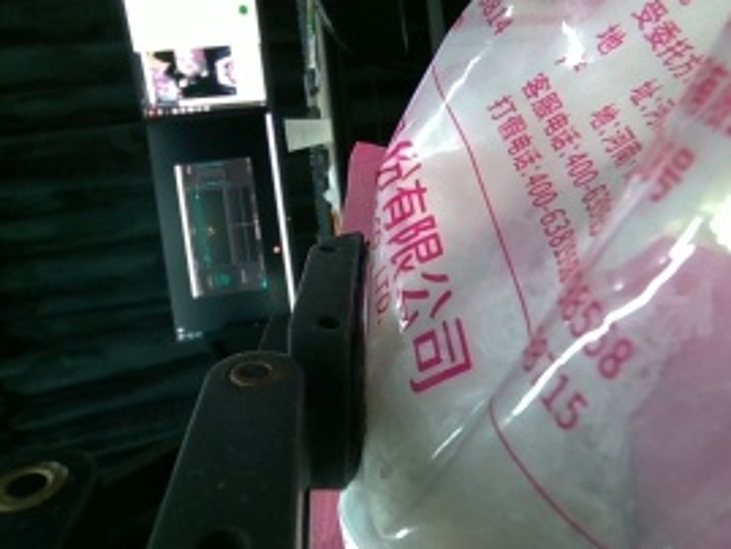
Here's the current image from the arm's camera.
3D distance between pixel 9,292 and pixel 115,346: 43 cm
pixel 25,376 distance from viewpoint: 223 cm
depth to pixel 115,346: 221 cm
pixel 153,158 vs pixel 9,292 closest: pixel 153,158
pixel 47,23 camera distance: 210 cm
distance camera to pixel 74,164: 214 cm
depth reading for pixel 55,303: 220 cm
